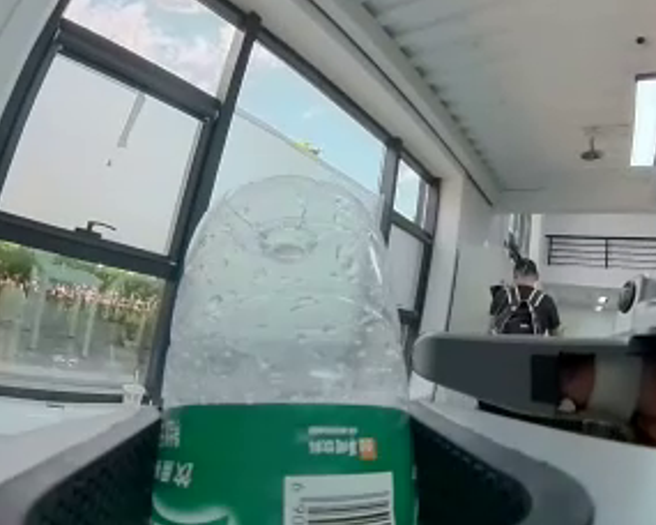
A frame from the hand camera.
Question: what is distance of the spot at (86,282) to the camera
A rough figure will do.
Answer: about 4ft

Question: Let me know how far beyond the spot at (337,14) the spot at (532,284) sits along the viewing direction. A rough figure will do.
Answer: about 2ft

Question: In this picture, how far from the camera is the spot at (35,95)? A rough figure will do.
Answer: about 3ft

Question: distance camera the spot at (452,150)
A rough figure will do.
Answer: about 11ft

